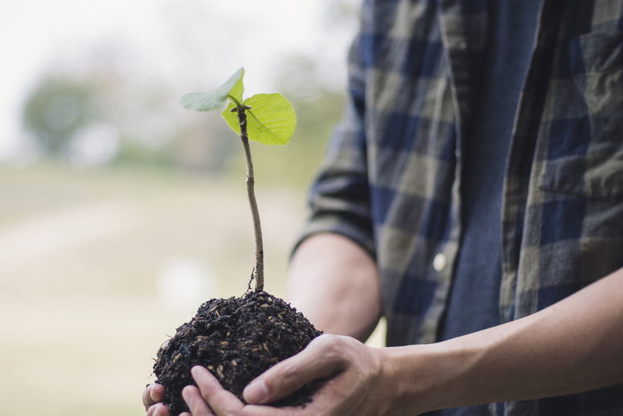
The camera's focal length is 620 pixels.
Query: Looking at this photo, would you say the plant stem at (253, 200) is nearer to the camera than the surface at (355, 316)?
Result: Yes
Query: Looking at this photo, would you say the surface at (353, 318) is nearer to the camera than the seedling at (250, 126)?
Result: No
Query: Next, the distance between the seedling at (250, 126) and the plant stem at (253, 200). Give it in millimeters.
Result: ~54 millimeters
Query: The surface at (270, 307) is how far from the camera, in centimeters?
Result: Its depth is about 39.0 centimeters.
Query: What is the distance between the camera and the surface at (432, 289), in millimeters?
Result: It's about 500 millimeters away.
